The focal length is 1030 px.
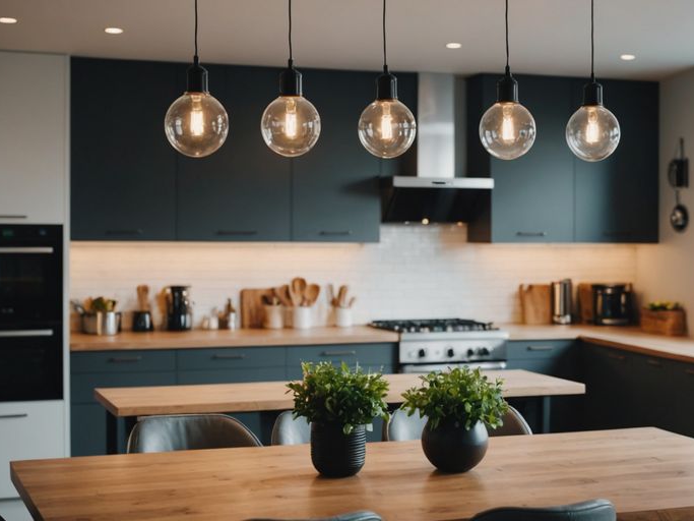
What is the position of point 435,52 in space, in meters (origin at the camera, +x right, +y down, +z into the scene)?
(0.50, -1.18, 5.82)

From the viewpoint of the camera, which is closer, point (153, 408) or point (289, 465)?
point (289, 465)

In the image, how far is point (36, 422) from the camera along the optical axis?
5.73 meters

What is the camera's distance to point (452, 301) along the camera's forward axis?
23.0ft

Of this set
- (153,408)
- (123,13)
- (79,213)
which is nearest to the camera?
(153,408)

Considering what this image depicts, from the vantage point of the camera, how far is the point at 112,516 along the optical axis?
2516mm

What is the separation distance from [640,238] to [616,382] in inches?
44.1

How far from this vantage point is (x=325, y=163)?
6.36 m

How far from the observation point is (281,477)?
2.94 m

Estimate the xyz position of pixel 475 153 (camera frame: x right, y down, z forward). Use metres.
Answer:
(0.83, -0.70, 6.67)

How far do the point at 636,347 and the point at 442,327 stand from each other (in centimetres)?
118

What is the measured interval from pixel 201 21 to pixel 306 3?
2.12ft

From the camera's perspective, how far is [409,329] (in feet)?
20.5

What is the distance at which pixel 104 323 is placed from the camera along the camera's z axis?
20.3 ft

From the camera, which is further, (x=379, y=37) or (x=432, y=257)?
(x=432, y=257)

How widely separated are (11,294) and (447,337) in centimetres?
249

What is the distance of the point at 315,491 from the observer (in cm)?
276

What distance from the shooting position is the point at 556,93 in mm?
6602

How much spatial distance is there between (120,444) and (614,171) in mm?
3912

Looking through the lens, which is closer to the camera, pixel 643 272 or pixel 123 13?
pixel 123 13

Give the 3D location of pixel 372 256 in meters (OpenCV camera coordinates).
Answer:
(0.17, -0.02, 6.88)

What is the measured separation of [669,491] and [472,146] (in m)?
4.21

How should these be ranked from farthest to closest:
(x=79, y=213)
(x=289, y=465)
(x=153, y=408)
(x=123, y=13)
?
(x=79, y=213), (x=123, y=13), (x=153, y=408), (x=289, y=465)
